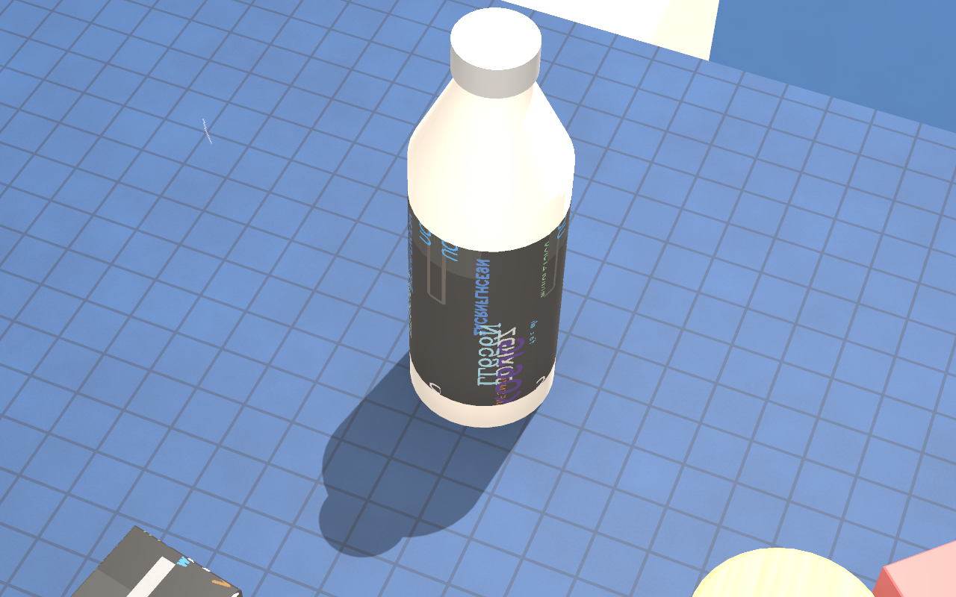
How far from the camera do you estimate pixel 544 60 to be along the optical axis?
32.26 inches

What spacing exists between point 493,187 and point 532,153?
0.02 metres

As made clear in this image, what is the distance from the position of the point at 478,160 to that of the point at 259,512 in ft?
0.57

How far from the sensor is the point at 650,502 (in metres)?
0.66

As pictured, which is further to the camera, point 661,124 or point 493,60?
point 661,124

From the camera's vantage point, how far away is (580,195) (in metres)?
0.77

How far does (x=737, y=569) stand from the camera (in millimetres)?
533

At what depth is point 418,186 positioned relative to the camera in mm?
594

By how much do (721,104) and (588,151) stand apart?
7.2 centimetres

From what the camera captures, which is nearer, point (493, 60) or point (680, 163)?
point (493, 60)

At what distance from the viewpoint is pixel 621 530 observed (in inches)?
25.82

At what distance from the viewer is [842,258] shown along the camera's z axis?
0.74m

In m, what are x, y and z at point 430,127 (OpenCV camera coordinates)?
(-0.016, -0.059, 0.588)

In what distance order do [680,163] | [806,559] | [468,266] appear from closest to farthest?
1. [806,559]
2. [468,266]
3. [680,163]

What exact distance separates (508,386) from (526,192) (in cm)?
10.8

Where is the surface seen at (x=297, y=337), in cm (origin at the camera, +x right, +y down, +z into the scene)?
(-7.5, 1.6, 71.1)

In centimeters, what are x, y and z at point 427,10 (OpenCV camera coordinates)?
(-2.5, -14.2, 84.0)

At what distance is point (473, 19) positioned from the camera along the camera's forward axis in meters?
0.57

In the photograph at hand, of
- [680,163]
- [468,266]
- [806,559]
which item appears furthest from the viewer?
[680,163]

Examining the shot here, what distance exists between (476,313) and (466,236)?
0.04 meters

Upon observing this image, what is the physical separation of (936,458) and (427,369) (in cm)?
20.6

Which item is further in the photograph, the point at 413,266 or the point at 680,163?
the point at 680,163

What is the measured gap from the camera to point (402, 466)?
0.67 meters
